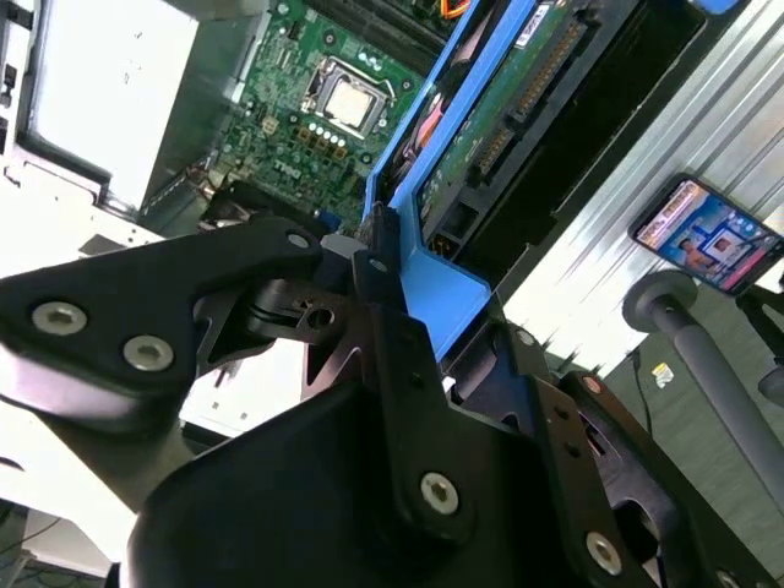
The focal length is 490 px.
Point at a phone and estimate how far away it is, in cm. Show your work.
Position in the image: (692, 227)
Edges: (686, 271), (731, 203)
Size in the image = √((731 − 686)² + (271 − 203)²) = 82 px
Actual size ≈ 8.0 cm
Distance = focal length × actual size ÷ size in the image = 490 × 8.0 ÷ 82 = 47.8 cm
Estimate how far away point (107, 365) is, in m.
0.062
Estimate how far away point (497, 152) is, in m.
0.122
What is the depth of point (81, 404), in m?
0.062
